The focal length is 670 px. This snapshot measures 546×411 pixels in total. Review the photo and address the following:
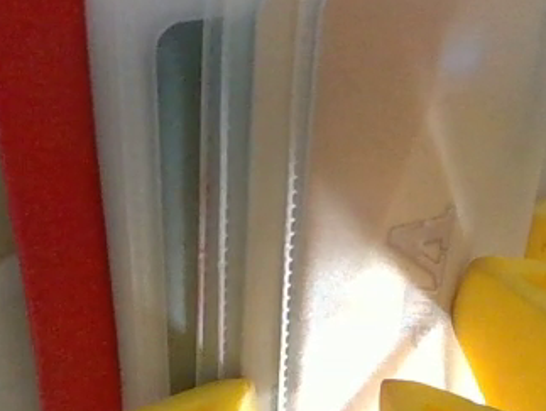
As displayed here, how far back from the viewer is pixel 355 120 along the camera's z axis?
0.084 metres

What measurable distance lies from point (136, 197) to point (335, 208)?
27 millimetres

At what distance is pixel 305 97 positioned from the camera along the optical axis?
3.04 inches

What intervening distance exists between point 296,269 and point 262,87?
0.026 metres

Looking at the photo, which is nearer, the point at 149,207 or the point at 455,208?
the point at 149,207

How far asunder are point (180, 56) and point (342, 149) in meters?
0.025

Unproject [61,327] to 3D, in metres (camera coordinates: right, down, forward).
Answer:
(-0.025, 0.014, 0.080)

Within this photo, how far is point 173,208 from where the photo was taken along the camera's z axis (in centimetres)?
7.7

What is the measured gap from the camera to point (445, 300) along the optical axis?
11.6 centimetres

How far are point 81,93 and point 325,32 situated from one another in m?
0.028

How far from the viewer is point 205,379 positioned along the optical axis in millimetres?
90

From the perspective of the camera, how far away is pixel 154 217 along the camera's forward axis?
76mm

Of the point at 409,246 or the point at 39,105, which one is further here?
the point at 409,246

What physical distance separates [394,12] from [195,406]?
5.4 centimetres

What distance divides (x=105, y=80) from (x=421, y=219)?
0.178 feet

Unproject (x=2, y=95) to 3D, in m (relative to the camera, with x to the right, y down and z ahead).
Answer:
(-0.027, -0.011, 0.066)

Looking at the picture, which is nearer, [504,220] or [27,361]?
[27,361]

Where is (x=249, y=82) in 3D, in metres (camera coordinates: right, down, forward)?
(-0.003, -0.014, 0.074)

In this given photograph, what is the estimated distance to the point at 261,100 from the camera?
0.074 meters

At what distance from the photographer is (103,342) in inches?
3.30

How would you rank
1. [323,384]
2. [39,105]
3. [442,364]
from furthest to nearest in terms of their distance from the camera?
[442,364] → [323,384] → [39,105]

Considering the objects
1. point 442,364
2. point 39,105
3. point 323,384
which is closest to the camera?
point 39,105

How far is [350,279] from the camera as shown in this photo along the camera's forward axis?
9.6 cm
